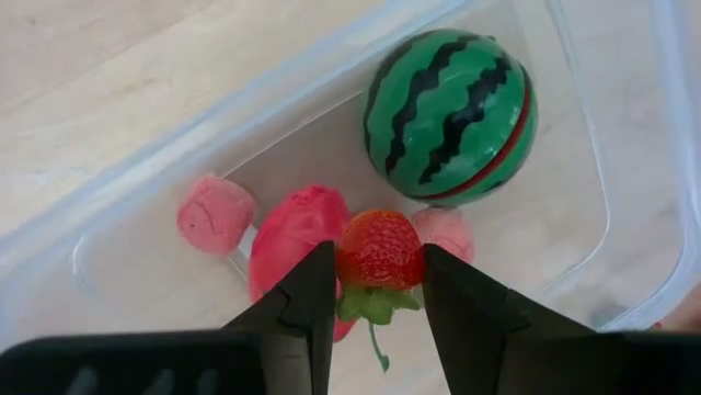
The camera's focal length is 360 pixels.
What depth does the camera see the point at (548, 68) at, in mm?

The depth is 172mm.

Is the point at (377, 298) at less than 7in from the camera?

yes

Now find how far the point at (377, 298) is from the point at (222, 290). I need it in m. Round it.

0.10m

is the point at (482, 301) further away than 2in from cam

yes

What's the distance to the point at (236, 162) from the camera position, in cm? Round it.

Maybe 15cm.

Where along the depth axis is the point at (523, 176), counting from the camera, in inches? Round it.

I'd estimate 7in.

